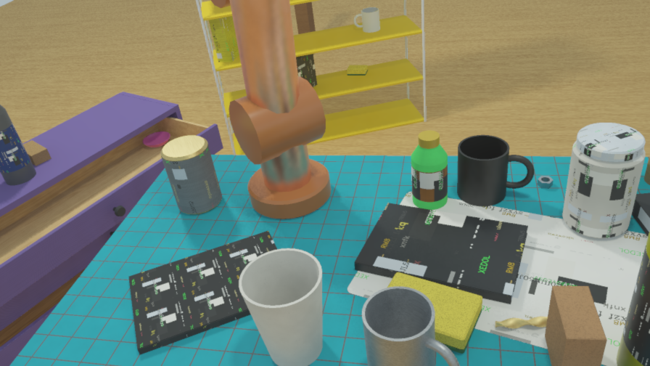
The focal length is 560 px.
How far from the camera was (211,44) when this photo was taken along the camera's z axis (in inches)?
95.16

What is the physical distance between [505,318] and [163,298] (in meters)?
0.434

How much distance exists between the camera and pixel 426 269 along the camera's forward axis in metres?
0.716

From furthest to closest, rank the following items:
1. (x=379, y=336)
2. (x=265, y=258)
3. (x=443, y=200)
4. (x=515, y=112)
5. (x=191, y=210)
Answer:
(x=515, y=112) → (x=191, y=210) → (x=443, y=200) → (x=265, y=258) → (x=379, y=336)

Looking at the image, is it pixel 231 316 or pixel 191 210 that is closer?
pixel 231 316

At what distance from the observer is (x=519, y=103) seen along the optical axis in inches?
101.75

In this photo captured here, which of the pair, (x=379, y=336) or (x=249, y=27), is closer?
(x=379, y=336)

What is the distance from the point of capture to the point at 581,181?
711mm

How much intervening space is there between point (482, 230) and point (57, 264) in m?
1.006

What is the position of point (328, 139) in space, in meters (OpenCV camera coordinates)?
(0.015, -0.198, 2.507)

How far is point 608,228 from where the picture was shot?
28.58 inches

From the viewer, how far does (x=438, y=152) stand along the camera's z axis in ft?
2.609

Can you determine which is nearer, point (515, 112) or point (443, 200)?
point (443, 200)

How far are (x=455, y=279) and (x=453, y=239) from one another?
78 millimetres

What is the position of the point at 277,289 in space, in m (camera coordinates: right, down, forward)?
(-0.055, 0.124, 0.647)

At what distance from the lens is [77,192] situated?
156.4 centimetres

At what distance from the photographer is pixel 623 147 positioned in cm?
67.3

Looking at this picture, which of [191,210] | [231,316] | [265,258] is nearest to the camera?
[265,258]

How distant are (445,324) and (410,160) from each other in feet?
1.273

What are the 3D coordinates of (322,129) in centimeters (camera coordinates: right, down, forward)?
(-0.4, -8.0, 83.1)

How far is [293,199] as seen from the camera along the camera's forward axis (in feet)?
2.768

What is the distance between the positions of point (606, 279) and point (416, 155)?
0.292 metres

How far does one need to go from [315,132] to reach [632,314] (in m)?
0.471
